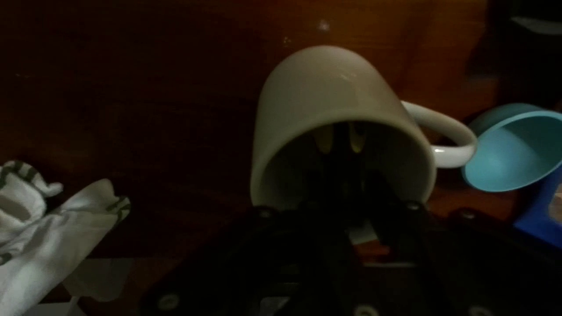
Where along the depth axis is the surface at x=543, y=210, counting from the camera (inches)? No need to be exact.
Roughly 11 inches from the viewpoint.
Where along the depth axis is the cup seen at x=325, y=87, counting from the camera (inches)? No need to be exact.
Roughly 6 inches from the viewpoint.
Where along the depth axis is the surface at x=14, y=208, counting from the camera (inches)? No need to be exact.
Roughly 9 inches from the viewpoint.
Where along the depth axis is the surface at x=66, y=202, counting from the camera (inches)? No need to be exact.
Roughly 10 inches from the viewpoint.
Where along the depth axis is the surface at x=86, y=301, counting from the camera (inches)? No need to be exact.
Roughly 91 inches from the viewpoint.
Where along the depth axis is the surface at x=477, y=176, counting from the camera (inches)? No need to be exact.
Roughly 10 inches from the viewpoint.
